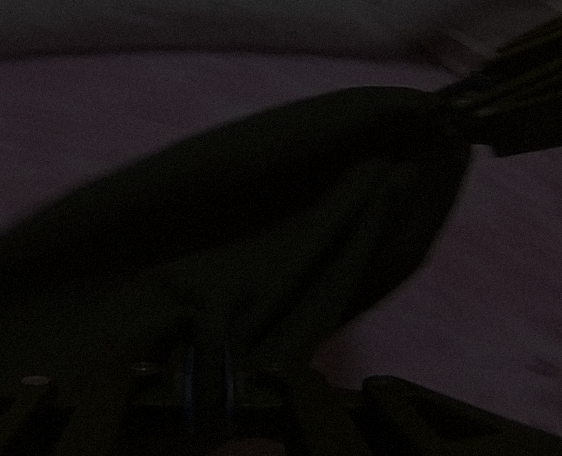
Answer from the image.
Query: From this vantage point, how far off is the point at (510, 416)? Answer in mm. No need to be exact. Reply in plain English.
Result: 399 millimetres or so.
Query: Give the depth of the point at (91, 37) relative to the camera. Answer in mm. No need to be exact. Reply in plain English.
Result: Looks like 696 millimetres.
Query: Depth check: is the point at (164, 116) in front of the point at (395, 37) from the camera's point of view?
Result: yep
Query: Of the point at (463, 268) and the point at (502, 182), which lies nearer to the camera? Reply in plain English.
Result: The point at (463, 268) is the nearer one.
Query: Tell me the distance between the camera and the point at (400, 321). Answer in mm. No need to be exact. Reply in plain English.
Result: Close to 472 millimetres.
